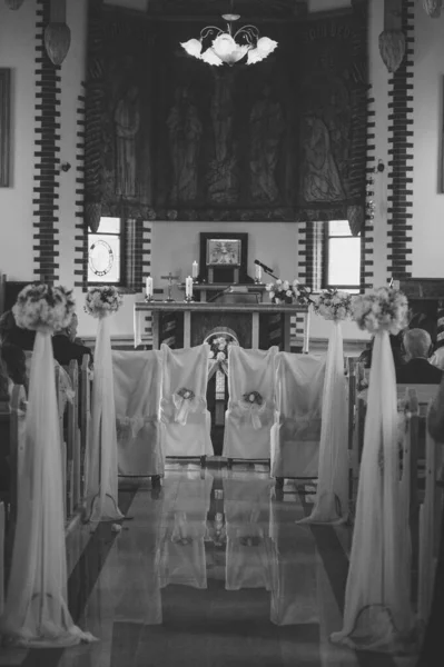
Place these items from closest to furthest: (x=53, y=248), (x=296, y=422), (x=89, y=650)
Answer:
(x=89, y=650) < (x=296, y=422) < (x=53, y=248)

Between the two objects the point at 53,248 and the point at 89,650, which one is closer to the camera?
the point at 89,650

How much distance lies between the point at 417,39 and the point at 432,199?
2.16m

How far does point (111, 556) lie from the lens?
699cm

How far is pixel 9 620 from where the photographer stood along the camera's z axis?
5.30m

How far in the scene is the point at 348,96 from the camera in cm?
1582

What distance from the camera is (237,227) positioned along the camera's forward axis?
16516 millimetres

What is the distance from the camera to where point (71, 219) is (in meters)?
15.4

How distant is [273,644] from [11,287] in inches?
393

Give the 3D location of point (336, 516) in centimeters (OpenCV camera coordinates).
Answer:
(83, 133, 811)

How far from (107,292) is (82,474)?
5.02 ft

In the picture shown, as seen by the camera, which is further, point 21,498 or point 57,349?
point 57,349

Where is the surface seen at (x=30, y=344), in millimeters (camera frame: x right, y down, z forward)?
(-1712, 95, 10016)

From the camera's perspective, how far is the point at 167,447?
33.8 ft

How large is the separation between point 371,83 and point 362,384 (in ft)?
27.8

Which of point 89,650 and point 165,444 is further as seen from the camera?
point 165,444

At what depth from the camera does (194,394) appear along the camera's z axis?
396 inches

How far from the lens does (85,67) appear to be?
50.8ft

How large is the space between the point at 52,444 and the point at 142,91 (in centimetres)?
1152

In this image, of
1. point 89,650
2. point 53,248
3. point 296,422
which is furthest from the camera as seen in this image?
point 53,248

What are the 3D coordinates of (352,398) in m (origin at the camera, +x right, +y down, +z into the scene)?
(1.00, 0.50, 8.56)

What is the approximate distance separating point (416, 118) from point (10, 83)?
551cm

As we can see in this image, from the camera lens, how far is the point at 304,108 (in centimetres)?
1630
